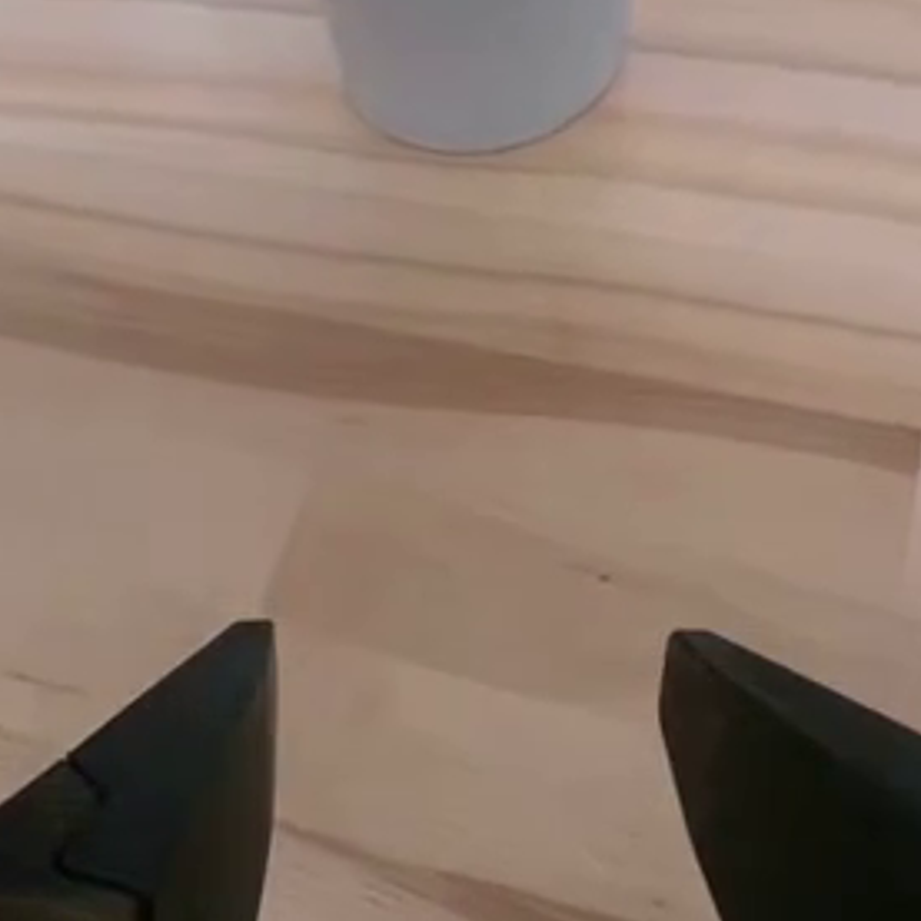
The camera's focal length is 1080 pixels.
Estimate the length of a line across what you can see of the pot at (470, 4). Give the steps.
Real size ≈ 8.8 cm
Edge pixels: (327, 19), (630, 19)
Size in pixels = 630 - 327 = 303 px
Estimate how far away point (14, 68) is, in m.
0.391
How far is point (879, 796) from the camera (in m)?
0.072
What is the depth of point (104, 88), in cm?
37.8
